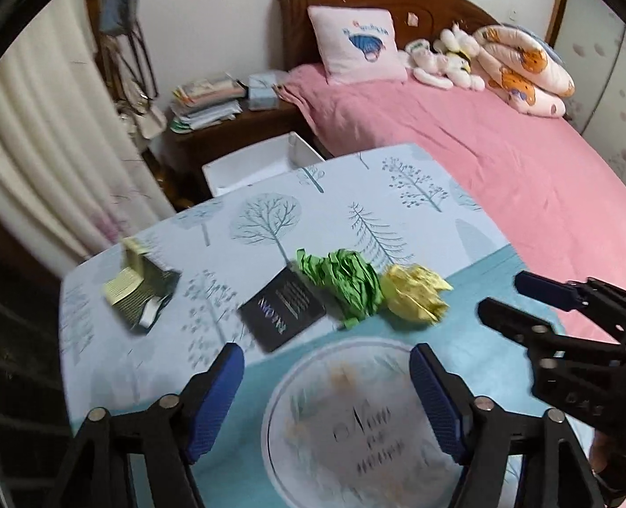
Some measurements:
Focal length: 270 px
Of the spot at 327,42 and the spot at 206,326, the camera is farther from the spot at 327,42.
Between the spot at 476,117 and the spot at 230,274, the one that comes first in depth is the spot at 230,274.
The spot at 528,233 is at a depth of 19.9 inches.
A straight line from the spot at 476,117 to the spot at 482,340 would be 36.6 inches long.
Straight-line distance, the spot at 327,42 to the spot at 528,233: 36.6 inches.
Of the spot at 482,340 and the spot at 358,416, the one nearer the lens is the spot at 358,416.
The real-world distance between the spot at 358,416 and the spot at 230,274 is approximately 8.1 inches.
